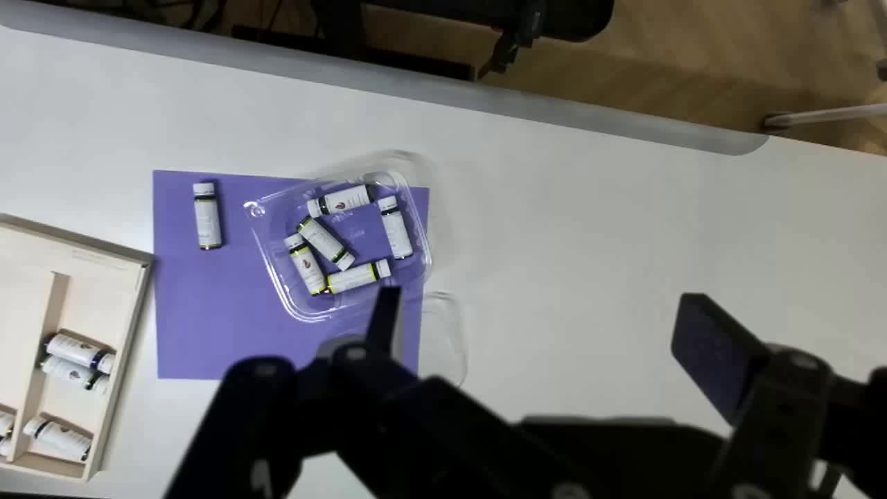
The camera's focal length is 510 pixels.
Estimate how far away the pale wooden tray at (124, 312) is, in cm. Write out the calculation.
Actual size ≈ 29.4 cm
Opposite edges: (17, 471), (79, 234)
Apparent size = √((79 − 17)² + (471 − 234)²) = 245 px
Depth = focal length × actual size ÷ apparent size = 510 × 29.4 ÷ 245 = 61.2 cm
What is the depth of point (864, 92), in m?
1.605
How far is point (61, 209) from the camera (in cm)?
59.1
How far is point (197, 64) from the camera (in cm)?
58.8
